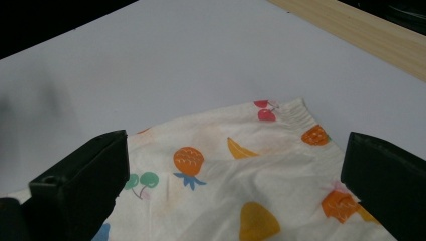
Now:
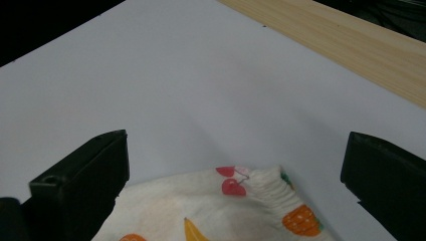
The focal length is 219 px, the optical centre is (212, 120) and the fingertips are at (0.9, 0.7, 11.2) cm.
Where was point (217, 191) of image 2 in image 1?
[254, 117]
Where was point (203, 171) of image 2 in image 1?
[243, 104]
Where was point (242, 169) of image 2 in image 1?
[274, 102]
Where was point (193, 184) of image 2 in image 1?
[236, 113]
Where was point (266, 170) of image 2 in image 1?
[291, 100]
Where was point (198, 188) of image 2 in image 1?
[239, 115]
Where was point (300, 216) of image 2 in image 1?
[315, 133]
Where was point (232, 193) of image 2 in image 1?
[265, 119]
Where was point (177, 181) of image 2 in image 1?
[222, 111]
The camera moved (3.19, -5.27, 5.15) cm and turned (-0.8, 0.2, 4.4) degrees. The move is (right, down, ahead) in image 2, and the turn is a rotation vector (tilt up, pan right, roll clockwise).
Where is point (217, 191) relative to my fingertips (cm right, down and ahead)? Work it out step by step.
Same point in image 1: (254, 117)
Lens distortion: small
With the camera's turn undone = (254, 117) rotated by (0.8, -0.2, -4.4) degrees = (253, 111)
Parallax in y = 111 - 191 = -80 px
Pixels from centre = 111 - 120 = -9 px
Depth = (focal length * move down - pixels from centre * move ahead) / parallax = (219 * (-5.27) - (-9) * 5.15) / (-80) = (-1154.13 - (-46.35)) / (-80) = -1107.78 / (-80) = 13.8 cm
Right of the camera = (x - centre x) * depth / focal length = (217 - 212) * 13.8 / 219 = 0.3 cm
Down from the camera = (y - centre y) * depth / focal length = (191 - 120) * 13.8 / 219 = 4.5 cm
From the fingertips = (right, down, depth) - fingertips = (0.3, 4.5, 13.8) - (0.9, 0.7, 11.2) = (-0.6, 3.8, 2.6) cm
Between the fingers? no
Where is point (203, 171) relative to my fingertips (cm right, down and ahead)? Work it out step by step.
Same point in image 1: (243, 104)
Lens distortion: small
With the camera's turn undone = (243, 104) rotated by (0.8, -0.2, -4.4) degrees = (241, 99)
Parallax in y = 99 - 171 = -72 px
Pixels from centre = 99 - 120 = -21 px
Depth = (focal length * move down - pixels from centre * move ahead) / parallax = (219 * (-5.27) - (-21) * 5.15) / (-72) = (-1154.13 - (-108.15)) / (-72) = -1045.98 / (-72) = 14.5 cm
Right of the camera = (x - centre x) * depth / focal length = (203 - 212) * 14.5 / 219 = -0.6 cm
Down from the camera = (y - centre y) * depth / focal length = (171 - 120) * 14.5 / 219 = 3.4 cm
From the fingertips = (right, down, depth) - fingertips = (-0.6, 3.4, 14.5) - (0.9, 0.7, 11.2) = (-1.5, 2.7, 3.3) cm
Between the fingers? no
